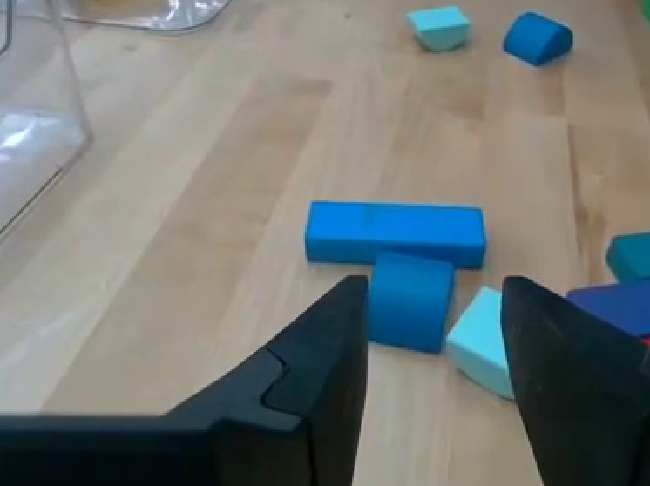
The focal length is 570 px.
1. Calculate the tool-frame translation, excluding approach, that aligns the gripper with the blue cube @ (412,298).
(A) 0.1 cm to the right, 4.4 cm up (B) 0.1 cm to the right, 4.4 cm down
(B)
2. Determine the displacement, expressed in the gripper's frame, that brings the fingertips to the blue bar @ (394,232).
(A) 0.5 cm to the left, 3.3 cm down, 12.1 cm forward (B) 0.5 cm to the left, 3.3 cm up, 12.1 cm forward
(A)
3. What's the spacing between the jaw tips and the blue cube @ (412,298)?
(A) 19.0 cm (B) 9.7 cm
(B)
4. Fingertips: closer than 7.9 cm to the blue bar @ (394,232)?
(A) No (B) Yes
(A)
